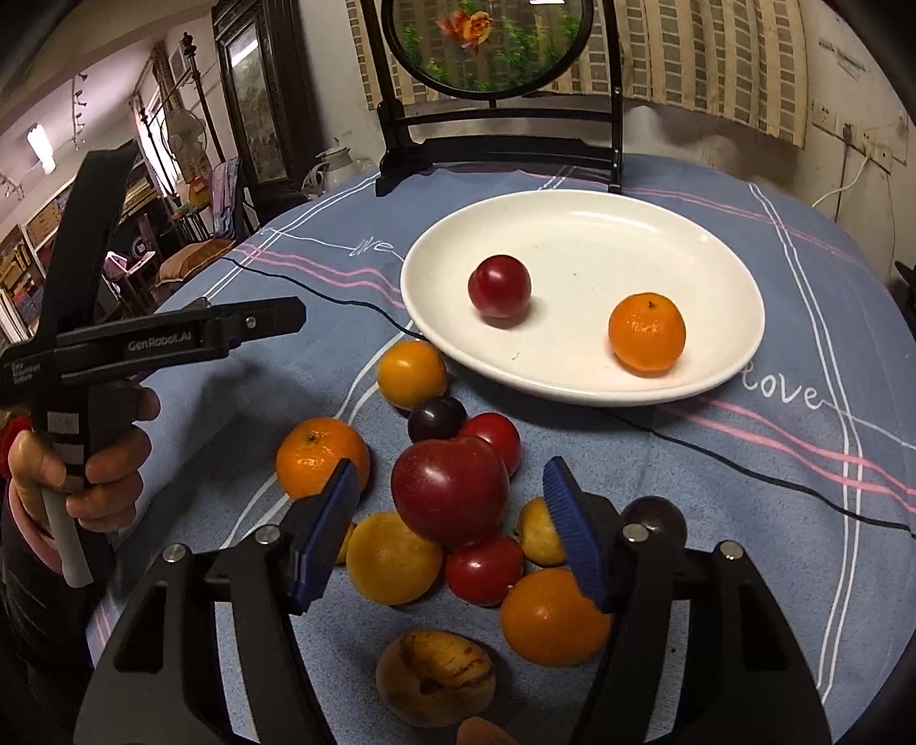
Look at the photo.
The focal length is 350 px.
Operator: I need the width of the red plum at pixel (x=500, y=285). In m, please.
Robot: About 0.038 metres
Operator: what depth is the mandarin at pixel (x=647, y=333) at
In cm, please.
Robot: About 15.6 centimetres
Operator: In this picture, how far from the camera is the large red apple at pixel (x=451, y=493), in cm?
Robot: About 10.7 centimetres
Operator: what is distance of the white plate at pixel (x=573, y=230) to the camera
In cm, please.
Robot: About 28.5 centimetres
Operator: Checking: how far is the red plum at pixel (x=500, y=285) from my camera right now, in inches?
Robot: About 7.7 inches
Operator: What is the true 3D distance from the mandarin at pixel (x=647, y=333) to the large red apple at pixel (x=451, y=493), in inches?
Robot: About 4.9 inches
